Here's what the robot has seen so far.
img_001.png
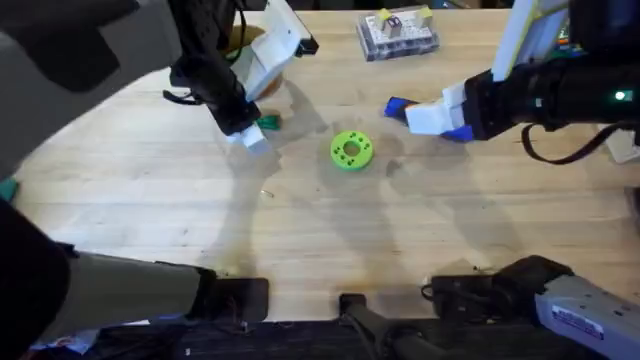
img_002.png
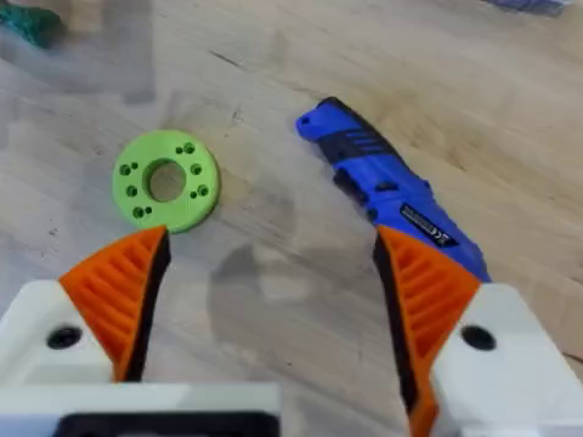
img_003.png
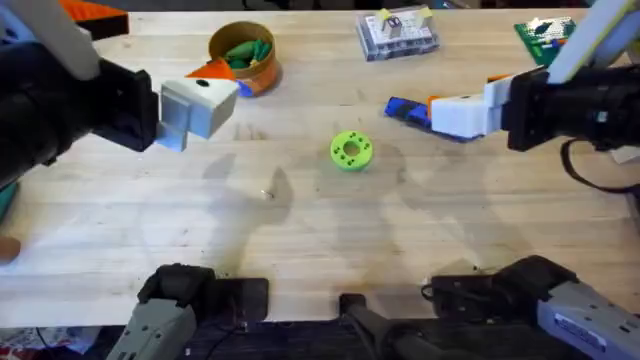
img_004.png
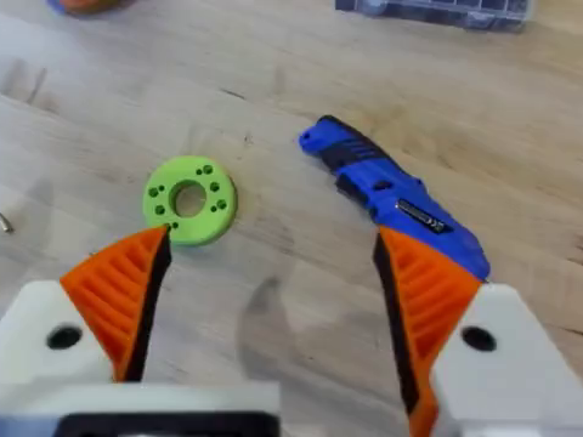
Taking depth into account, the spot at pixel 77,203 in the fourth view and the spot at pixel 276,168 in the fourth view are 205 mm apart.
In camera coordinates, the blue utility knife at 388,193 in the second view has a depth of 329 mm.
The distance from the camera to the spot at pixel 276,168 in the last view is 441 mm.
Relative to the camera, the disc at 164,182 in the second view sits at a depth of 377 mm.
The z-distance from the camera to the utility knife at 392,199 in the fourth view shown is 375 mm.
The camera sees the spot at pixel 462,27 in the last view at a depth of 474 mm.
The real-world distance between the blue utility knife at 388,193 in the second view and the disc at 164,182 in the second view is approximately 186 mm.
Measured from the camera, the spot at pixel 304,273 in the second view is 377 mm away.
